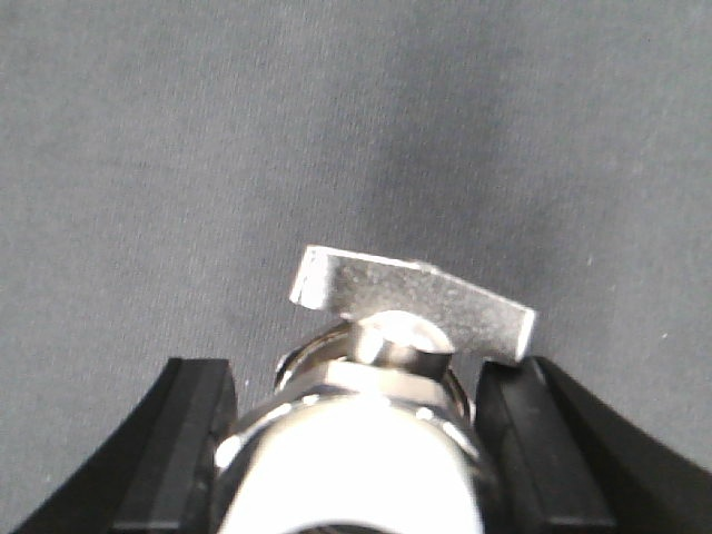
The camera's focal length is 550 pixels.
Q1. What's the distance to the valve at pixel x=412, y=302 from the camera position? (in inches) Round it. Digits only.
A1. 4

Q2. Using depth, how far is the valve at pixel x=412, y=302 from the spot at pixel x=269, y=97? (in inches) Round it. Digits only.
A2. 9

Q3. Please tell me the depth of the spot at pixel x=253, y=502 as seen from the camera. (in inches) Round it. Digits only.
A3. 3

